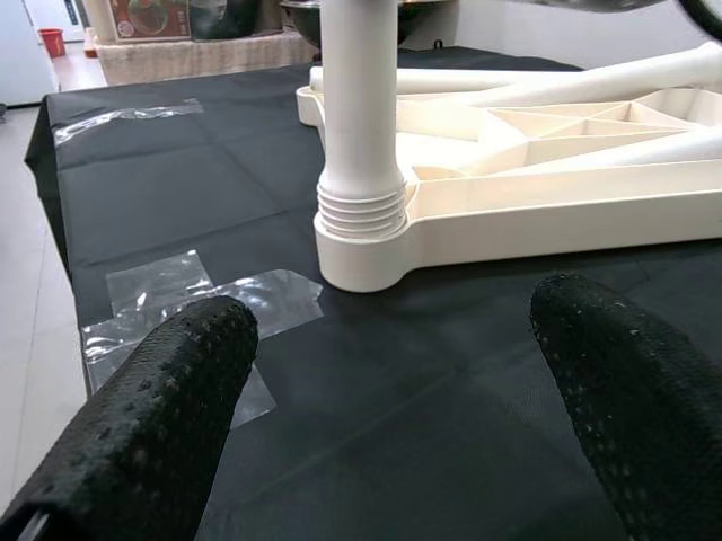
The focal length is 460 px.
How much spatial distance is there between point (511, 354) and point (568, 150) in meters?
0.199

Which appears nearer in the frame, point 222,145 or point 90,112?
point 222,145

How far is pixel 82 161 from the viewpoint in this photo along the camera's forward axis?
0.429 metres

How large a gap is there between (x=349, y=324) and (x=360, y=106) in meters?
0.103

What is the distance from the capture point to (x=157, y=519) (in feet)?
0.199

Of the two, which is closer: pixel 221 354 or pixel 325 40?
pixel 221 354

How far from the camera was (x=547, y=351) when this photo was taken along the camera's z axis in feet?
0.310

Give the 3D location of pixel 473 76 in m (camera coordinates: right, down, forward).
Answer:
(0.112, -0.201, 0.468)

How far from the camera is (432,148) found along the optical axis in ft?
1.334

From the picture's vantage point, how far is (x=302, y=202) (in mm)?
349

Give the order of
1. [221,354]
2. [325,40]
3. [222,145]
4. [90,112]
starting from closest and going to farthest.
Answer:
1. [221,354]
2. [325,40]
3. [222,145]
4. [90,112]

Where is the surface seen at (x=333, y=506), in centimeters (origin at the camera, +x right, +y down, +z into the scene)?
(-1.0, 7.8, 15.3)

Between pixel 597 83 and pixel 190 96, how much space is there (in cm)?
50.7

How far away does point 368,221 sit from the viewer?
0.729 feet

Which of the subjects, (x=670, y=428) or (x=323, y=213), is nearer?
(x=670, y=428)

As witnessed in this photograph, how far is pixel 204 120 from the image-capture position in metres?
0.532

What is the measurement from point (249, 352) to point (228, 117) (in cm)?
49.9

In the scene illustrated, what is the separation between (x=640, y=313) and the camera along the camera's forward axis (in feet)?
0.243

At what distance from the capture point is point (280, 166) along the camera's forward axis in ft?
1.345

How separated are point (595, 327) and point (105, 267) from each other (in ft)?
0.919

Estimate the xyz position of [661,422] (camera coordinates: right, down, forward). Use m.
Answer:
(0.041, 0.021, 0.063)

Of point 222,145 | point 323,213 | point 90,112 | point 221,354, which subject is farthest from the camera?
point 90,112

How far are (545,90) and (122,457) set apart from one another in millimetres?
479
